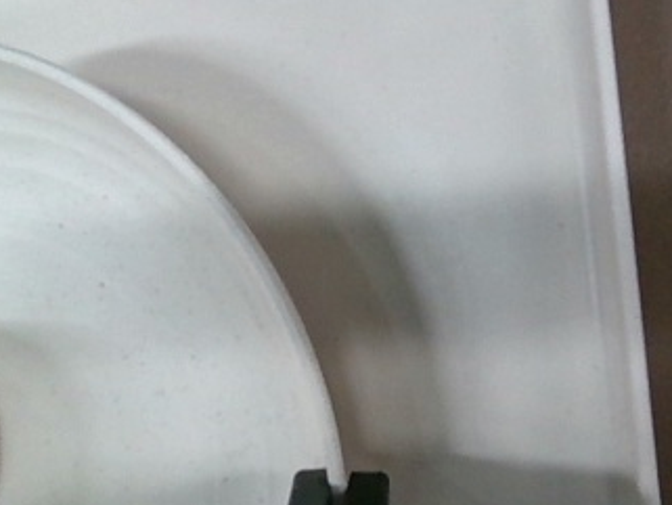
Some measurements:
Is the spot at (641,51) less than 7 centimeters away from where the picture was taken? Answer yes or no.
no

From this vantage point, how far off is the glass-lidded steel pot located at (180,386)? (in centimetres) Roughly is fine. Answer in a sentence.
I don't see the glass-lidded steel pot anywhere in the frame.

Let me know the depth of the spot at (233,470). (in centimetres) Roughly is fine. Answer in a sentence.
That's 17 centimeters.

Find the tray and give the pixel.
(453,135)

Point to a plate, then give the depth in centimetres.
(139,323), 17 centimeters

